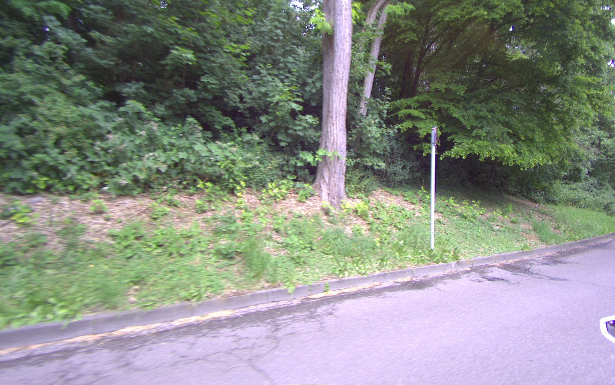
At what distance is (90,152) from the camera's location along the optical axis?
587 centimetres

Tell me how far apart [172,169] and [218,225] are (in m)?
1.99

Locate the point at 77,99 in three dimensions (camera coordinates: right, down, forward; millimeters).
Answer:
(-4548, -1786, 6187)

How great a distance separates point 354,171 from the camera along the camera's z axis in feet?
30.7

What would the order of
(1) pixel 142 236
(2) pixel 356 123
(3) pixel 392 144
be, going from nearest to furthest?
(1) pixel 142 236 < (2) pixel 356 123 < (3) pixel 392 144

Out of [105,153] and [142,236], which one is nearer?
[142,236]

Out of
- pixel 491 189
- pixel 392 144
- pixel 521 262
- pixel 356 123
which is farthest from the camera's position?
pixel 491 189

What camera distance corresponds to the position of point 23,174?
5193 millimetres

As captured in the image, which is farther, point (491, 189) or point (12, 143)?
point (491, 189)

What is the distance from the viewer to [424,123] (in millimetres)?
10762

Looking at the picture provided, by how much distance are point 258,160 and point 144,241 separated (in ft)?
11.0

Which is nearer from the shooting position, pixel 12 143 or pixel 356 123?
pixel 12 143

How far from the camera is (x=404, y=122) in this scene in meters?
10.5

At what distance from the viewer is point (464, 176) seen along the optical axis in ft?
51.9

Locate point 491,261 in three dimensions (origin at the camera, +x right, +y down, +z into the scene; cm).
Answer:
(424, 151, 737)

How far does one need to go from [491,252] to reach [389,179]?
4.37 meters

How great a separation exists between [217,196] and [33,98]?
3.50m

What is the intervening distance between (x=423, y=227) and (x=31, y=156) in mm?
8317

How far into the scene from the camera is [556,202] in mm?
18142

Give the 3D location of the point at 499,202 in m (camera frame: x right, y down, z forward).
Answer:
(8.43, 0.32, 14.01)

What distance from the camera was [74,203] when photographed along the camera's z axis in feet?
17.6

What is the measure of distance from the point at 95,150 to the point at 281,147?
3.88 m

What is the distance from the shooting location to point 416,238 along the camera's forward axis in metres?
7.11
